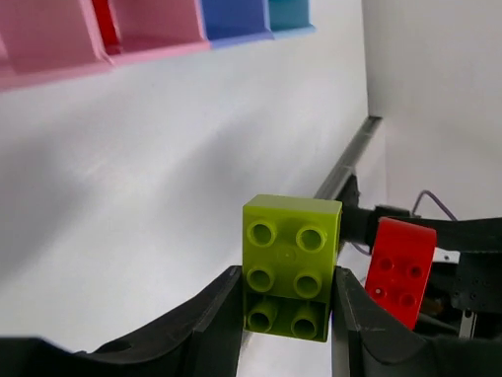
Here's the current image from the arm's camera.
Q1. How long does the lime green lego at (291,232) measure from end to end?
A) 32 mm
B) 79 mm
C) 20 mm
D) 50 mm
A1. D) 50 mm

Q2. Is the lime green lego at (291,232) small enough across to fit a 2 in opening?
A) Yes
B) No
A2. A) Yes

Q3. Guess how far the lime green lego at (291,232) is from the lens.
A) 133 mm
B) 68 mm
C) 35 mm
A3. A) 133 mm

